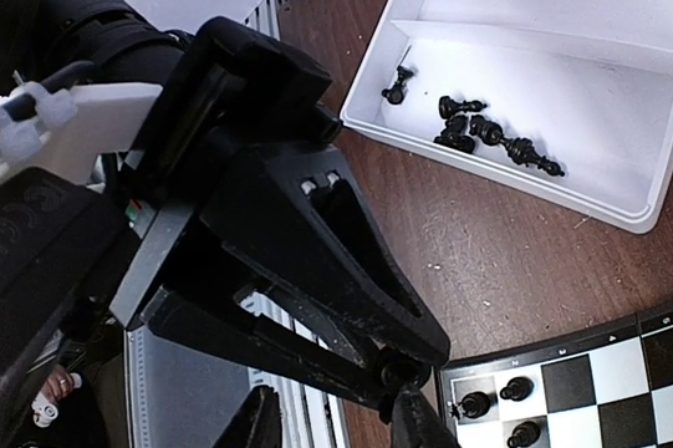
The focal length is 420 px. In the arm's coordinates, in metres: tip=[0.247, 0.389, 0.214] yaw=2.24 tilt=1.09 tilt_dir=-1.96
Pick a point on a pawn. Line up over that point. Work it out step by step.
Pawn: pixel (525, 436)
Where the gripper would land: (551, 367)
Gap right in the image ≈ -0.017 m
Gap up in the image ≈ -0.040 m
Image right, in the arm's axes = (cos(yaw), sin(yaw)) = (cos(2.24), sin(2.24)) = (-0.620, 0.784)
Image up, in the arm's axes = (-sin(yaw), cos(yaw)) = (-0.784, -0.620)
Move = gap right × image right + gap up × image up = -0.017 × (-0.620, 0.784) + (-0.040) × (-0.784, -0.620) = (0.042, 0.011) m
New position = tip + move = (0.247, 0.389) + (0.042, 0.011) = (0.289, 0.400) m
Distance to move = √(0.042² + 0.011²) = 0.043 m
Lined up already (within 0.02 m)? 0.043 ≥ 0.02, so no
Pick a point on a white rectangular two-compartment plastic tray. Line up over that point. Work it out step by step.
White rectangular two-compartment plastic tray: pixel (547, 0)
Where the gripper would land: (551, 367)
Gap right in the image ≈ 0.066 m
Gap up in the image ≈ 0.261 m
Image right, in the arm's axes = (cos(yaw), sin(yaw)) = (cos(2.24), sin(2.24)) = (-0.620, 0.784)
Image up, in the arm's axes = (-sin(yaw), cos(yaw)) = (-0.784, -0.620)
Move = gap right × image right + gap up × image up = 0.066 × (-0.620, 0.784) + 0.261 × (-0.784, -0.620) = (-0.246, -0.110) m
New position = tip + move = (0.247, 0.389) + (-0.246, -0.110) = (0.001, 0.279) m
Distance to move = √((-0.246)² + (-0.110)²) = 0.269 m
Lined up already (within 0.02 m)? 0.269 ≥ 0.02, so no
